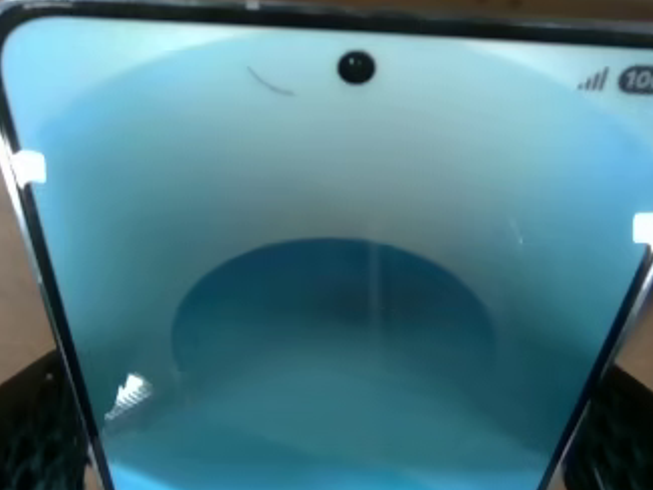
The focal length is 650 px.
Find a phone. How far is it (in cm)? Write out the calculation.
Pixel: (354, 197)
Opposite edges: (29, 247), (651, 277)
Apparent size = √((651 − 29)² + (277 − 247)²) = 623 px
Actual size ≈ 7.2 cm
Depth = focal length × actual size / apparent size = 650 × 7.2 / 623 = 7.5 cm
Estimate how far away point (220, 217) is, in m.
0.07
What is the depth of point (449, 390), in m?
0.09
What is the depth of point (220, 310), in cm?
7.9
